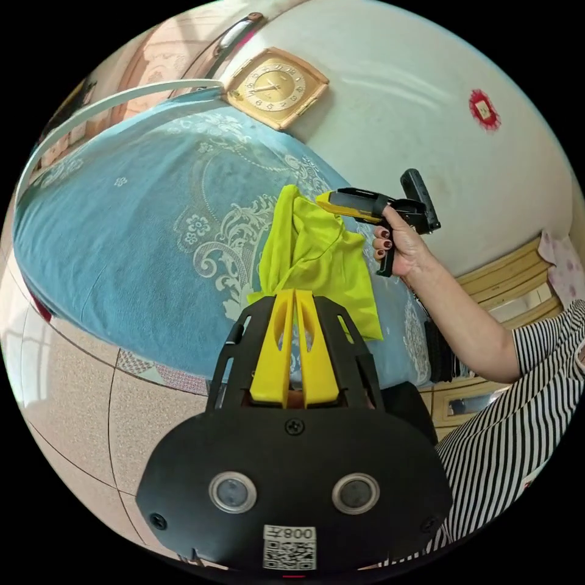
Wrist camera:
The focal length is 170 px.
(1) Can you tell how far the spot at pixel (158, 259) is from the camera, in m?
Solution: Somewhere near 0.195 metres.
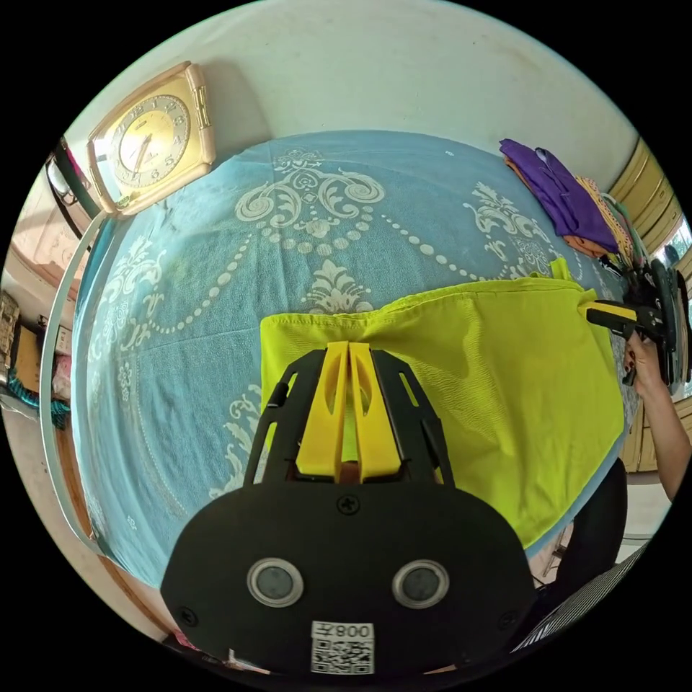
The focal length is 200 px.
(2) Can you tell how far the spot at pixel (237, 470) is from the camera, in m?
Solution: Somewhere near 0.182 metres.
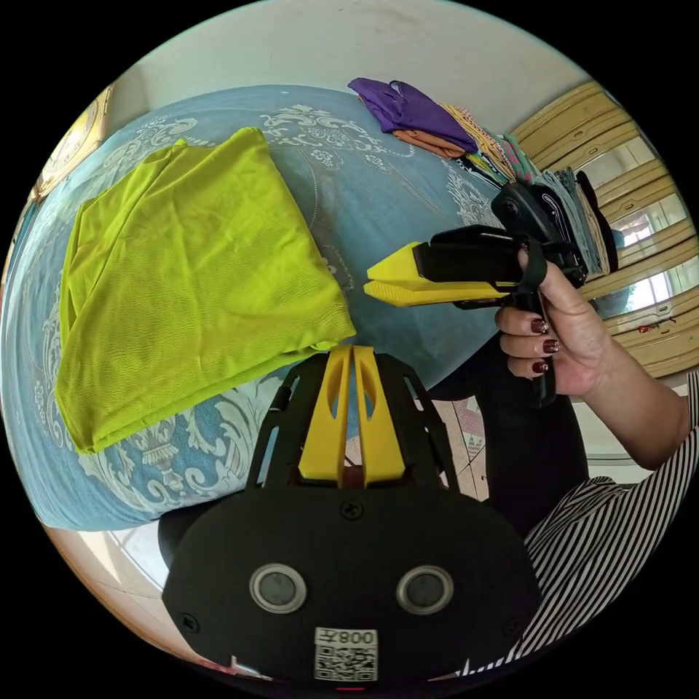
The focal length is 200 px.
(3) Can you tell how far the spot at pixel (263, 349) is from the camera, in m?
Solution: Somewhere near 0.165 metres.
